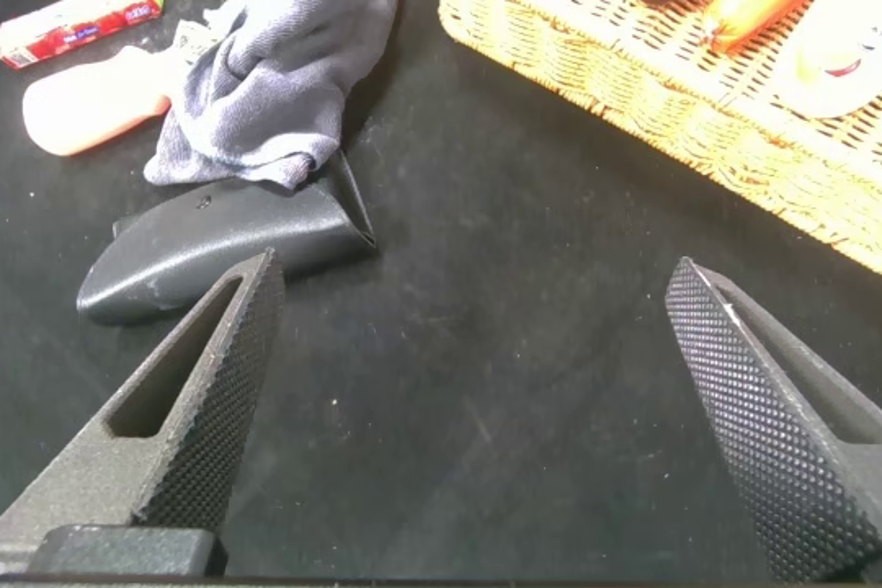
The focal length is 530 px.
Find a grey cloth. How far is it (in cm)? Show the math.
Pixel: (252, 124)
Endpoints: (199, 60), (339, 119)
Size in the image = √((339 − 199)² + (119 − 60)²) = 152 px
True size ≈ 8.8 cm
Depth = focal length × true size / size in the image = 530 × 8.8 / 152 = 30.7 cm
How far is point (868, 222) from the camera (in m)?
0.240
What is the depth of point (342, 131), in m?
0.341
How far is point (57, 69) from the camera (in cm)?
39.5
